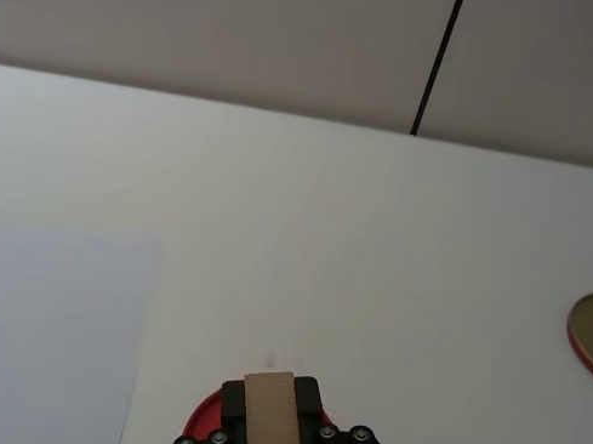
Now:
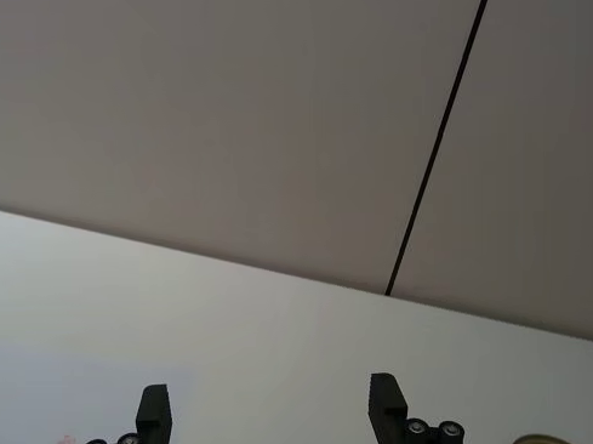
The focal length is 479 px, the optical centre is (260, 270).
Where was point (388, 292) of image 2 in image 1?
[415, 131]
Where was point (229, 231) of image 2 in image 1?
[217, 63]
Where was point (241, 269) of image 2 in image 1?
[235, 112]
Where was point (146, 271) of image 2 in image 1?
[115, 118]
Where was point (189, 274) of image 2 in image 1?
[170, 120]
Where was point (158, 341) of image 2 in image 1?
[132, 199]
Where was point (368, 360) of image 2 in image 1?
[393, 212]
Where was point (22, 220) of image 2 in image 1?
out of view
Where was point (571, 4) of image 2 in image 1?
out of view
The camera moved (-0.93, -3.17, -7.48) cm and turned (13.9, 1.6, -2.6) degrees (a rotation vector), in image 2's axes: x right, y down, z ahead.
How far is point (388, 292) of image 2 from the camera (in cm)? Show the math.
Match in image 1: (415, 131)
Lens distortion: small
With the camera's turn undone = (415, 131) rotated by (-13.9, -1.6, 2.6) degrees = (398, 258)
Parallax in y = 258 - 292 = -34 px
Pixels from centre = 258 - 270 = -12 px
Depth = (focal length * move down - pixels from centre * move ahead) / parallax = (479 * (-3.17) - (-12) * (-7.48)) / (-34) = (-1518.43 - 89.76) / (-34) = -1608.19 / (-34) = 47.3 cm
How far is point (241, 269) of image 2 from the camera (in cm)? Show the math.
Match in image 1: (235, 112)
Lens distortion: small
With the camera's turn undone = (235, 112) rotated by (-13.9, -1.6, 2.6) degrees = (227, 232)
Parallax in y = 232 - 269 = -37 px
Pixels from centre = 232 - 270 = -38 px
Depth = (focal length * move down - pixels from centre * move ahead) / parallax = (479 * (-3.17) - (-38) * (-7.48)) / (-37) = (-1518.43 - 284.24) / (-37) = -1802.67 / (-37) = 48.7 cm
